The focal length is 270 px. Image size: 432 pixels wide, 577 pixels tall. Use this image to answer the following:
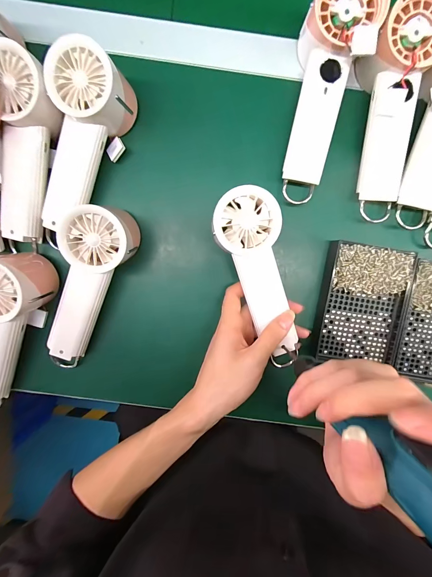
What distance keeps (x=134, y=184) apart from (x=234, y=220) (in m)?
0.129

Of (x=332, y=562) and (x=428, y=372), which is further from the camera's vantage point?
(x=428, y=372)

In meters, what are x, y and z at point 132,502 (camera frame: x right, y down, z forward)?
(-0.087, 0.222, 0.278)

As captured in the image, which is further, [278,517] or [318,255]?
[318,255]

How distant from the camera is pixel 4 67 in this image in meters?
0.239

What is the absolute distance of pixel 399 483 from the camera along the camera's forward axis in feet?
0.417

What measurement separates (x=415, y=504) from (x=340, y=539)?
0.161 meters

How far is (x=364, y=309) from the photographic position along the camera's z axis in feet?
0.994

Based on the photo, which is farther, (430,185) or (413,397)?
(430,185)

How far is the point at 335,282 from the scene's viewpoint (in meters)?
0.296

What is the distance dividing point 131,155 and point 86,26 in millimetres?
140

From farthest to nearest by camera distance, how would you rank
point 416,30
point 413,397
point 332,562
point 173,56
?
point 173,56 → point 416,30 → point 332,562 → point 413,397

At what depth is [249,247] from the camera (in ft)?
0.837

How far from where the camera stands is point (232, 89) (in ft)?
0.974

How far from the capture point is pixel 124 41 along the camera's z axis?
0.289m

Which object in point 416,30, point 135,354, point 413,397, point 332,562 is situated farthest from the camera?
point 135,354

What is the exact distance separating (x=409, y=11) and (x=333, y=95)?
85 millimetres

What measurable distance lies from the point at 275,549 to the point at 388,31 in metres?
0.456

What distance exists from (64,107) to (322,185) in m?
0.270

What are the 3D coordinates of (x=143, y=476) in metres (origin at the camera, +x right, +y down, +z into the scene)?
(-0.073, 0.188, 0.268)

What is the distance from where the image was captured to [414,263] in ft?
0.948

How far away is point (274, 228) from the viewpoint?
254 mm

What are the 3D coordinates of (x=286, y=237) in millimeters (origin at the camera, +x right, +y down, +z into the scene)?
(81, -59, 310)
